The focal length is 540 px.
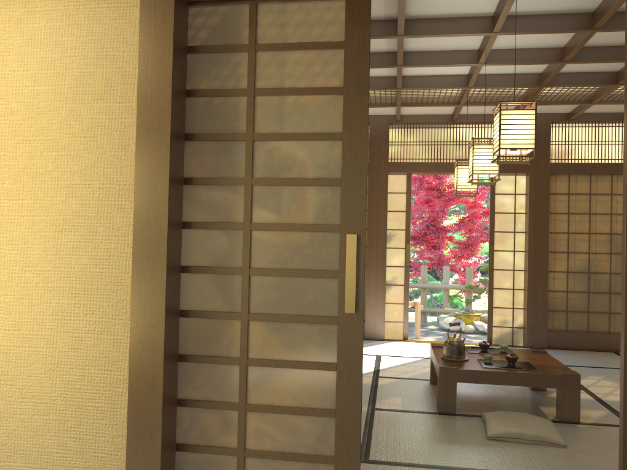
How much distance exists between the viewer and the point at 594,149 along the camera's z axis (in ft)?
22.7

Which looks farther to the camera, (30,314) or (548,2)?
(548,2)

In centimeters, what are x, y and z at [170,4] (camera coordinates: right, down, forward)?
(-54, -87, 206)

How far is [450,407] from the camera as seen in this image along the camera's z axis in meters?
4.05

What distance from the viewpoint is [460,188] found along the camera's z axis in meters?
5.65

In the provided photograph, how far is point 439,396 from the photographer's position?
406 cm

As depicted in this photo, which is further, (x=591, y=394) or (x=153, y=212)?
(x=591, y=394)

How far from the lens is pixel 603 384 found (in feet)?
16.7

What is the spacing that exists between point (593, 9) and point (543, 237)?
3.45 metres

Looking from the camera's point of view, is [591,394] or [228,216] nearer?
[228,216]

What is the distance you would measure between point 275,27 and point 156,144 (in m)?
0.67

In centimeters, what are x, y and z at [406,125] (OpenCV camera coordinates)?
(125, -146, 727)

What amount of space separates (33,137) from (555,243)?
6.40 metres

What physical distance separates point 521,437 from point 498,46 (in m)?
3.25

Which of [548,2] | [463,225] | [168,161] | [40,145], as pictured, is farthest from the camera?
[463,225]

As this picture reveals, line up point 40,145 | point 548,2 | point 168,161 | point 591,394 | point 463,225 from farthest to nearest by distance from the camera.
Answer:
point 463,225 → point 591,394 → point 548,2 → point 40,145 → point 168,161

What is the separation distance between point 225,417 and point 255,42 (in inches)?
59.4

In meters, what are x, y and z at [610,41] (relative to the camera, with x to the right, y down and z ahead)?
(2.52, -1.65, 4.61)

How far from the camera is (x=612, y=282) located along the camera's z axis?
685cm

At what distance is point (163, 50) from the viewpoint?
6.75 feet

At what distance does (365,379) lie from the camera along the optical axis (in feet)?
16.6

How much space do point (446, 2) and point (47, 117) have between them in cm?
296

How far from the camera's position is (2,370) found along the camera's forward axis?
2182 millimetres
